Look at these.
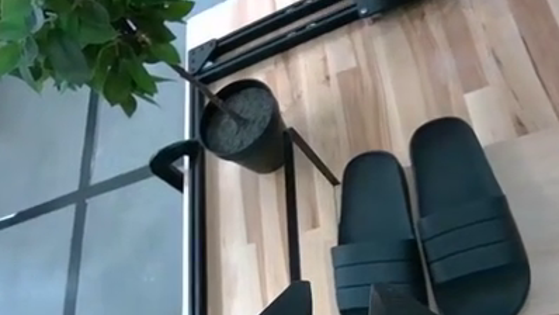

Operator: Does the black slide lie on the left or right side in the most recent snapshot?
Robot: right
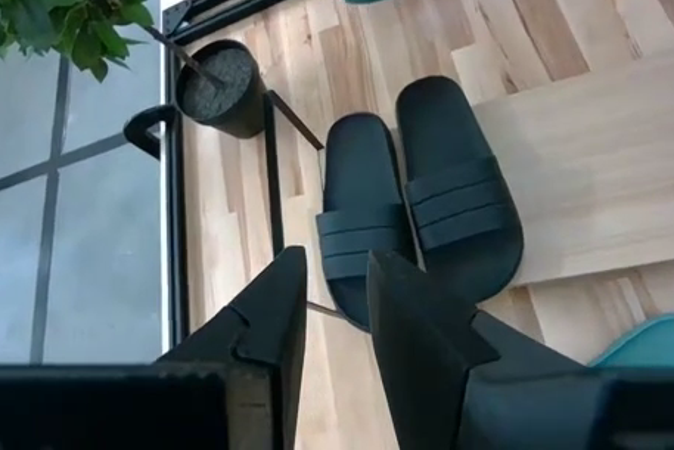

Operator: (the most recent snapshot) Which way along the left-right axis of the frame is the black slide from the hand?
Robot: right
